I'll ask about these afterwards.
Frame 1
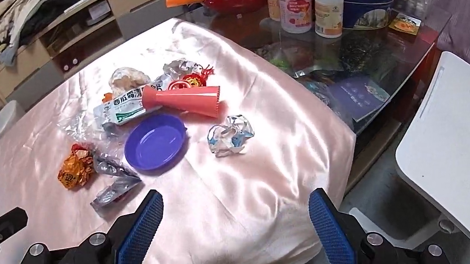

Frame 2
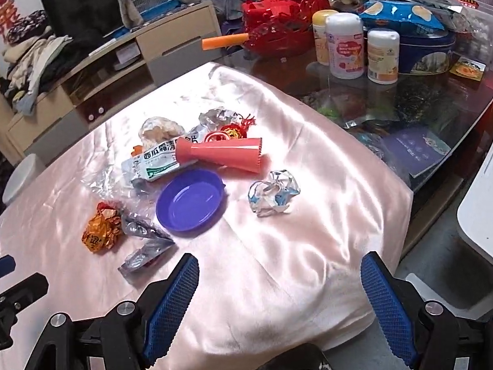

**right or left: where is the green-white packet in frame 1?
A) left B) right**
A)

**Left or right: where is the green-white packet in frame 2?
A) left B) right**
A)

